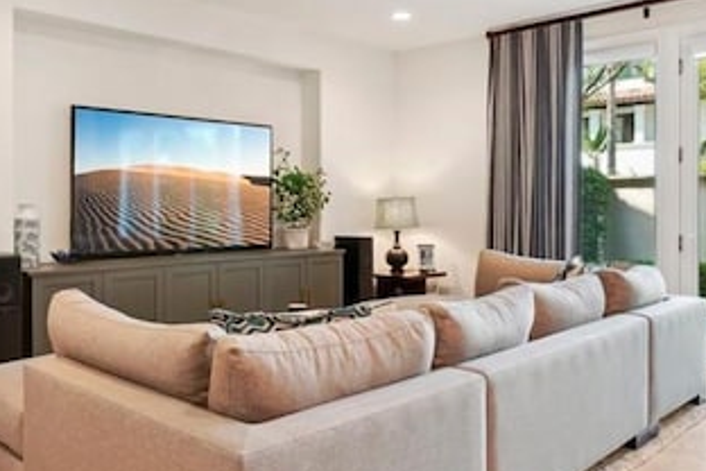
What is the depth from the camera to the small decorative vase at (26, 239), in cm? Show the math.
Opposite edges: (25, 203), (29, 268)
True span across the line of sight ≈ 39.9 cm
Span in the image = sqrt((29 - 25)^2 + (268 - 203)^2) = 65 px
Focal length ≈ 680 px
Distance = focal length * true span / span in the image = 680 * 39.9 / 65 = 417.4 cm
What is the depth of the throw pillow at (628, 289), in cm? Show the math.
Opposite edges: (604, 292), (664, 278)
True span across the line of sight ≈ 30.2 cm
Span in the image = sqrt((664 - 604)^2 + (292 - 278)^2) = 62 px
Distance = focal length * true span / span in the image = 680 * 30.2 / 62 = 331.2 cm
